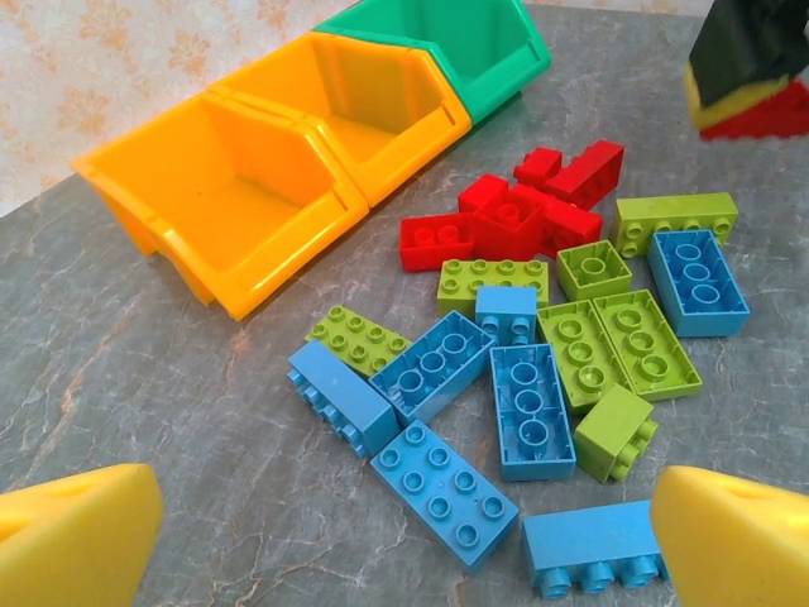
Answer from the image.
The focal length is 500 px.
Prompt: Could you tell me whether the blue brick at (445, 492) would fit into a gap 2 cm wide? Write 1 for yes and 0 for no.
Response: 0

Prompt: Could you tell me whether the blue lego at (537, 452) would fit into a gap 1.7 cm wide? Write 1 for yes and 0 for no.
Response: 0

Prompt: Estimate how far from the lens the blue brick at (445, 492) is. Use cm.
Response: Maybe 21.8 cm.

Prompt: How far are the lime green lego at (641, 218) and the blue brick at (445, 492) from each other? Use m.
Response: Somewhere around 0.196 m.

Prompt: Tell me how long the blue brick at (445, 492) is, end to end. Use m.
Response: Probably 0.064 m.

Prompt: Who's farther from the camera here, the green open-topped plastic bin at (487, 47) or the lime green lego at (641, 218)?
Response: Farther: the green open-topped plastic bin

